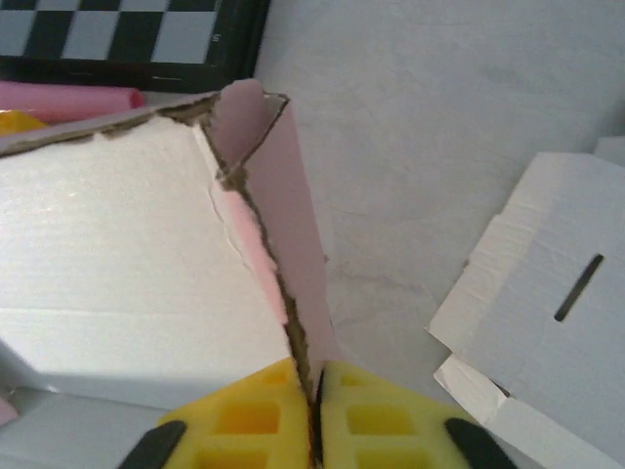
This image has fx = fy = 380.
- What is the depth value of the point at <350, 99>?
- 10.7 inches.
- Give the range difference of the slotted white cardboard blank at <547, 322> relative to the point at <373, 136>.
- Estimated -2.7 inches.
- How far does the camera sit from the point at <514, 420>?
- Estimated at 7.8 inches.
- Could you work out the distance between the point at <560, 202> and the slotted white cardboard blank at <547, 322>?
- They're about 2.5 inches apart.
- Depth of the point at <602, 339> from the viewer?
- Around 7.3 inches.
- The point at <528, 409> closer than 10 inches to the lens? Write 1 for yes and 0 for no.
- 1
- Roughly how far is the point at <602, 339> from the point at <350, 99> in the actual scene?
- It's about 8.1 inches.
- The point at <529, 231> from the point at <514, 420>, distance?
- They're about 3.9 inches apart.
